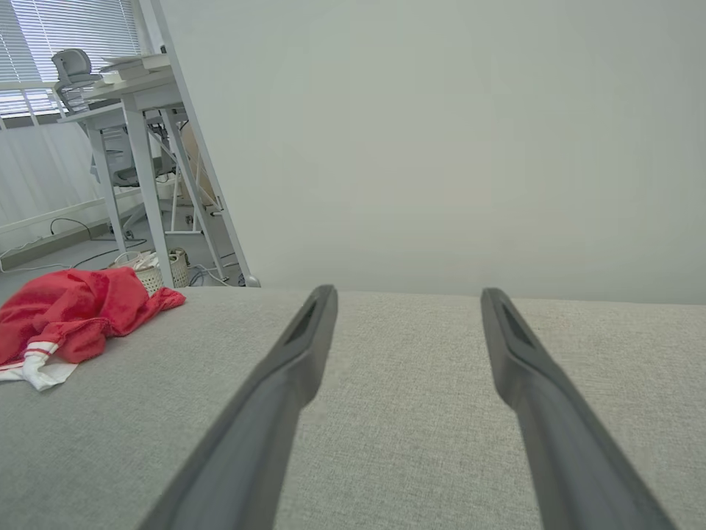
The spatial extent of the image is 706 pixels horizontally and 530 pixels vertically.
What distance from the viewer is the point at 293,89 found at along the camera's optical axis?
2.185 feet

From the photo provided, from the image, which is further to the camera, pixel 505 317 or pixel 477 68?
pixel 477 68

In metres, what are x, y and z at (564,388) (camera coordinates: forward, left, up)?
(0.069, -0.043, -0.025)

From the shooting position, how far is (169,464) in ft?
0.962

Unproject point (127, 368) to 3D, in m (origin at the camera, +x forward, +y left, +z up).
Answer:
(0.434, 0.254, -0.117)

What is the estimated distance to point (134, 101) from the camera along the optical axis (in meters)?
1.143

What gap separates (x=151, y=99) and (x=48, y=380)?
94.4 cm

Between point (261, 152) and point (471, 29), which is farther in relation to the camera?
point (261, 152)

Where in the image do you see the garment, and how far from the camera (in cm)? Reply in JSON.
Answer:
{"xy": [70, 316], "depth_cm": 47.1}

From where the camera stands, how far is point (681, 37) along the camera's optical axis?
36.7cm

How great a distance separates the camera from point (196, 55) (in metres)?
0.744

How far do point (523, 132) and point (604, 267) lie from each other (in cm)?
24.8

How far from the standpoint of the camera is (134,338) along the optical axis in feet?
1.634

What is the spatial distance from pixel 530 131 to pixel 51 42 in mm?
3497

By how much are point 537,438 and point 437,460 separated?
0.202 metres

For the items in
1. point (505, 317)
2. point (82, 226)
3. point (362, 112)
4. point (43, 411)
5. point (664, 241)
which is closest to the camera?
point (505, 317)

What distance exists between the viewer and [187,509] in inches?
2.17

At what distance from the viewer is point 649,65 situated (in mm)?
395
